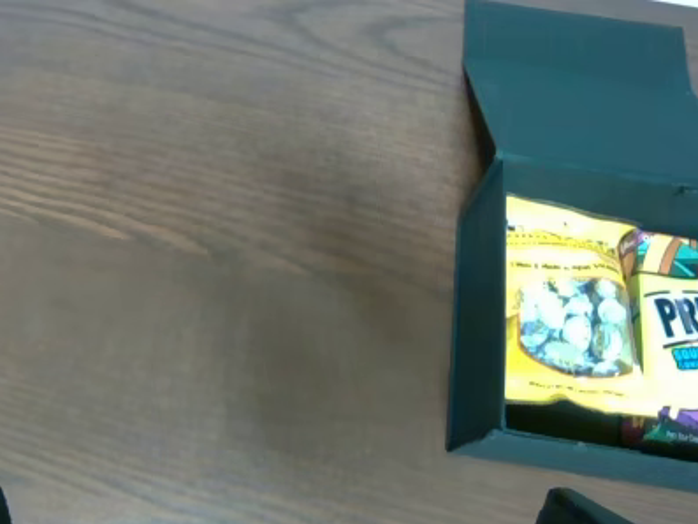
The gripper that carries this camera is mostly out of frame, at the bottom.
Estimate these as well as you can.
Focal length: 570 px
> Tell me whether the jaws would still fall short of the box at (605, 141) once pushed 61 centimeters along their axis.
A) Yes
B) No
B
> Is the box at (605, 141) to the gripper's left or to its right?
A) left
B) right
B
